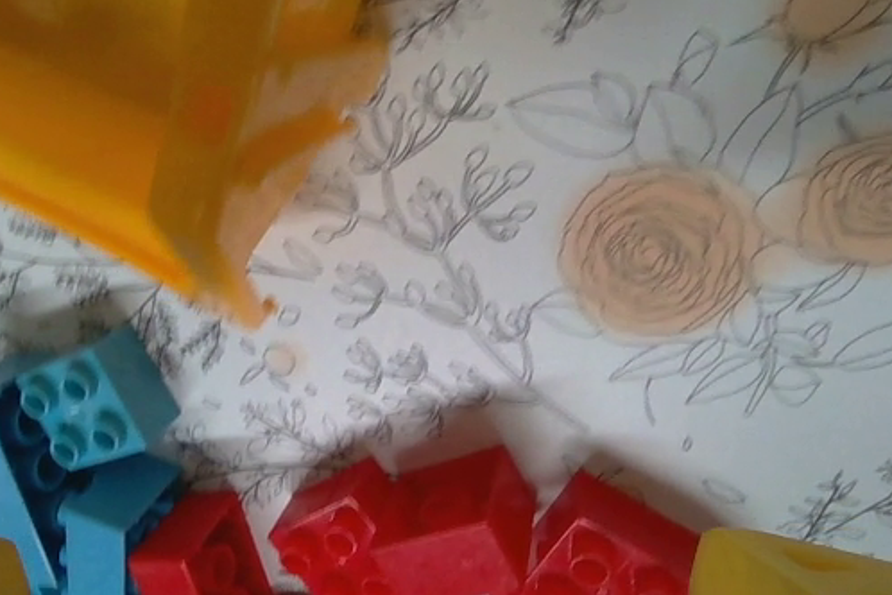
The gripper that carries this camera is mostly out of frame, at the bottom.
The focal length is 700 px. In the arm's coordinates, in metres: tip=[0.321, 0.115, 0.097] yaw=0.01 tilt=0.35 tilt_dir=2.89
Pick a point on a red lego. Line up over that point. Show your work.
Red lego: at (609, 574)
Spot straight below the gripper: (470, 330)
Offset right in the image ≈ 0.037 m
Offset up in the image ≈ -0.045 m
Image right, in the arm's axes = (cos(yaw), sin(yaw)) = (cos(0.01), sin(0.01)) = (1.000, 0.010)
Image up, in the arm's axes = (-sin(yaw), cos(yaw)) = (-0.010, 1.000)
Move = offset right · image right + offset up · image up = 0.037 · (1.000, 0.010) + (-0.045) · (-0.010, 1.000) = (0.037, -0.045) m
Target = tip + move = (0.321, 0.115) + (0.037, -0.045) = (0.358, 0.070) m
Length of the move = √(0.037² + (-0.045)²) = 0.058 m
Lined up before the move (within 0.02 m)? 0.058 ≥ 0.02, so no
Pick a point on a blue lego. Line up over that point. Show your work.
Blue lego: at (101, 398)
Spot straight below the gripper: (470, 330)
Offset right in the image ≈ -0.096 m
Offset up in the image ≈ -0.023 m
Image right, in the arm's axes = (cos(yaw), sin(yaw)) = (cos(0.01), sin(0.01)) = (1.000, 0.010)
Image up, in the arm's axes = (-sin(yaw), cos(yaw)) = (-0.010, 1.000)
Move = offset right · image right + offset up · image up = -0.096 · (1.000, 0.010) + (-0.023) · (-0.010, 1.000) = (-0.096, -0.024) m
Target = tip + move = (0.321, 0.115) + (-0.096, -0.024) = (0.225, 0.091) m
Length of the move = √((-0.096)² + (-0.024)²) = 0.099 m
Lined up before the move (within 0.02 m)? 0.099 ≥ 0.02, so no
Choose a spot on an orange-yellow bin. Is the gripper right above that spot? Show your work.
Orange-yellow bin: at (124, 51)
Spot straight below the gripper: (470, 330)
Offset right in the image ≈ -0.084 m
Offset up in the image ≈ 0.066 m
Image right, in the arm's axes = (cos(yaw), sin(yaw)) = (cos(0.01), sin(0.01)) = (1.000, 0.010)
Image up, in the arm's axes = (-sin(yaw), cos(yaw)) = (-0.010, 1.000)
Move = offset right · image right + offset up · image up = -0.084 · (1.000, 0.010) + 0.066 · (-0.010, 1.000) = (-0.085, 0.065) m
Target = tip + move = (0.321, 0.115) + (-0.085, 0.065) = (0.236, 0.180) m
Length of the move = √((-0.085)² + 0.065²) = 0.107 m
Lined up (within 0.02 m)? 0.107 ≥ 0.02, so no
